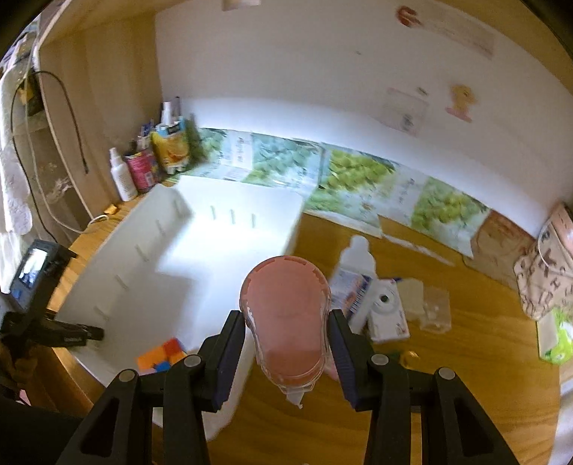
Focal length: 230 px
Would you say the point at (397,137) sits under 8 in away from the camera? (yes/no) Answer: no
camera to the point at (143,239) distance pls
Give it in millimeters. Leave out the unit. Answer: 326
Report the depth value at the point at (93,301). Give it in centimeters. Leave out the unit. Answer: 22
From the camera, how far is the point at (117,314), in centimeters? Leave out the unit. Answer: 26
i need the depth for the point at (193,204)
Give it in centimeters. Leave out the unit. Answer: 39
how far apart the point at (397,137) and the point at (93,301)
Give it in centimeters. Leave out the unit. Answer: 55
